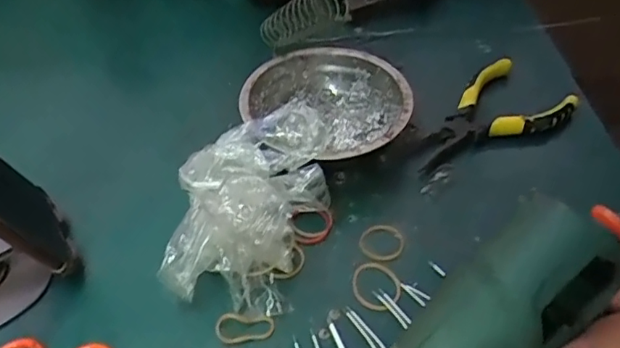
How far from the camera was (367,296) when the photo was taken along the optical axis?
1.094 ft

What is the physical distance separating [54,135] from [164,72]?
0.217 metres

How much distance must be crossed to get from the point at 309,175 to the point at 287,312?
0.287 feet

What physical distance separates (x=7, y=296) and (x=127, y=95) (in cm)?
43.9

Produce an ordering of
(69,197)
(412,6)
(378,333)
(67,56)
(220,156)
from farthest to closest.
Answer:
(69,197) → (67,56) → (412,6) → (220,156) → (378,333)

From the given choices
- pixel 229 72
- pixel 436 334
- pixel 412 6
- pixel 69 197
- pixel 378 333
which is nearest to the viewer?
pixel 436 334

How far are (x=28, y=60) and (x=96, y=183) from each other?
0.196 meters

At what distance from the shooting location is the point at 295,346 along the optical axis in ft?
1.019

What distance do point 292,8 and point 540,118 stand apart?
0.202 meters

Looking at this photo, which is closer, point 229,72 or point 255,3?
point 255,3

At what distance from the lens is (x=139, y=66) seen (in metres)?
0.702

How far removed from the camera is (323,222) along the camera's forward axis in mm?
376

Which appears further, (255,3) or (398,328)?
(255,3)

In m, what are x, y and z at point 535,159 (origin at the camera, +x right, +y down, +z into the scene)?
(0.179, -0.012, 0.428)

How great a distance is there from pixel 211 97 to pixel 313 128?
0.356 metres

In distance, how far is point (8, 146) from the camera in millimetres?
786

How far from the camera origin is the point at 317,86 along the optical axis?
0.443m

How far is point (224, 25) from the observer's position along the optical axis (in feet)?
1.946

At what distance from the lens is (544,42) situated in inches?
17.74

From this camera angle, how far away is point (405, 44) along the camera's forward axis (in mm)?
500

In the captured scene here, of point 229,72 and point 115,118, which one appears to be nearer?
point 229,72

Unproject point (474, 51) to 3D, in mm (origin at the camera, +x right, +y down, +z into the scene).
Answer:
(147, -110, 483)

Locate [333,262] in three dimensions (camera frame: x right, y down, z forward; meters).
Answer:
(0.015, 0.058, 0.354)
